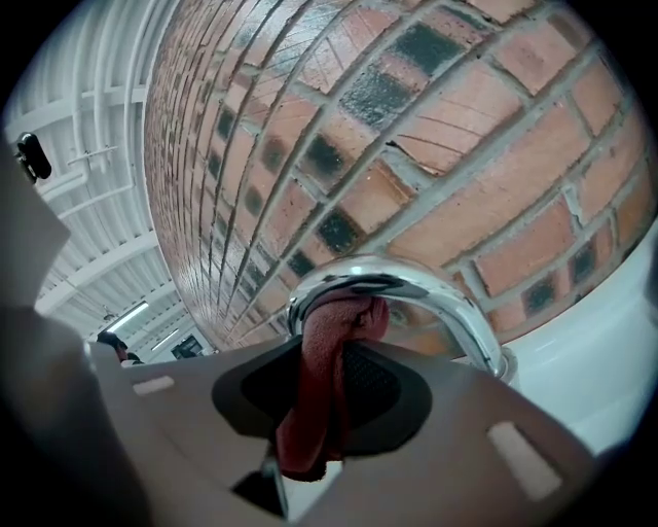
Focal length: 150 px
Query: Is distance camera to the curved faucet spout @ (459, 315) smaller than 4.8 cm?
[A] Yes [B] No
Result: [B] No
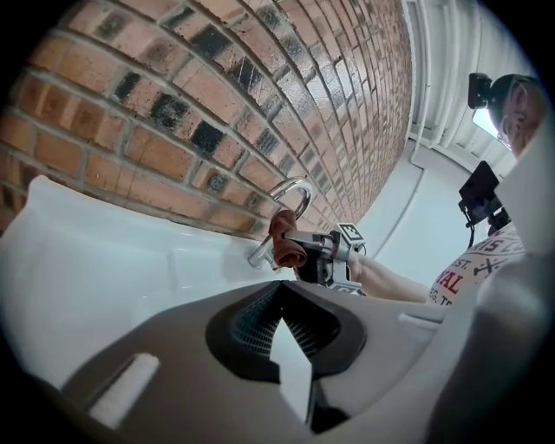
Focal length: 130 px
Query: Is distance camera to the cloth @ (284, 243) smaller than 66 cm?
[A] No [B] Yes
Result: [B] Yes
